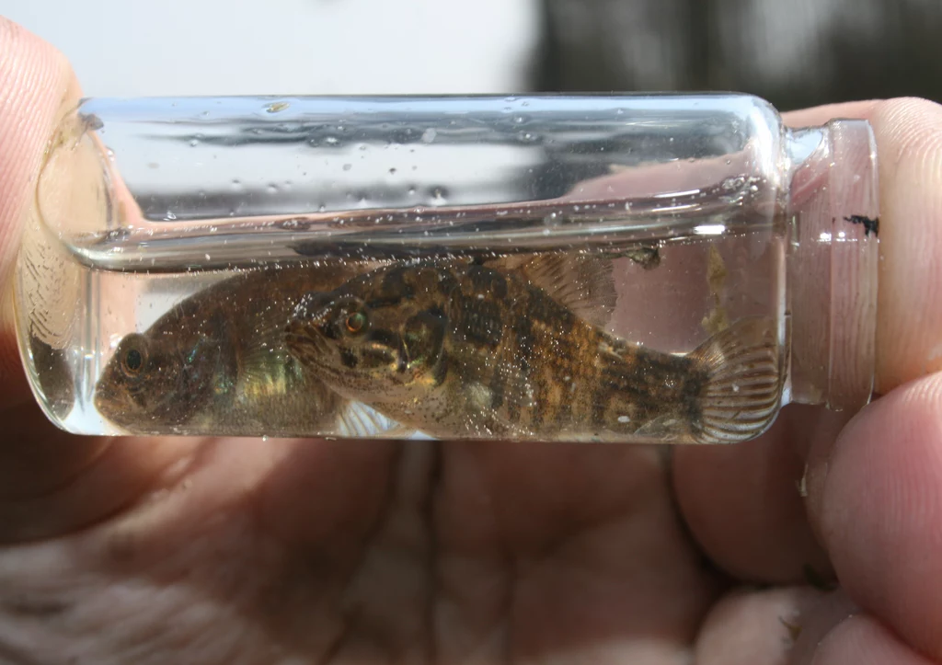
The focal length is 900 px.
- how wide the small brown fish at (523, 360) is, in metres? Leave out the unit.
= 0.012
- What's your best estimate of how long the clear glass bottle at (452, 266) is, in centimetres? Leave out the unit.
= 6.0
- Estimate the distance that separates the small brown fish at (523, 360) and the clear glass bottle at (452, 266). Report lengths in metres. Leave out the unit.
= 0.008
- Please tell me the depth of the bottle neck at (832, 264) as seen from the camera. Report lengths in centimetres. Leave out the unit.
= 6.2
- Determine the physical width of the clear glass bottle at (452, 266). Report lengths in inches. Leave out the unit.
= 0.9
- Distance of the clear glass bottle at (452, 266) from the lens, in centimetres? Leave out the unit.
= 6.0
